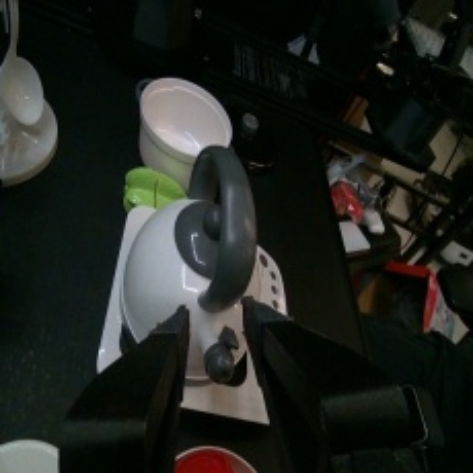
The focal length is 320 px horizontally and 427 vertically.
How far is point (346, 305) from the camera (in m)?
0.430
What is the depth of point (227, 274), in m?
0.202
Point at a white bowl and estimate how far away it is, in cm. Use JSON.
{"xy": [186, 114], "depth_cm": 46.3}
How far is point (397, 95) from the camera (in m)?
0.667
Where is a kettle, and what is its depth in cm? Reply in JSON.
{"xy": [179, 278], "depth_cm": 23.0}
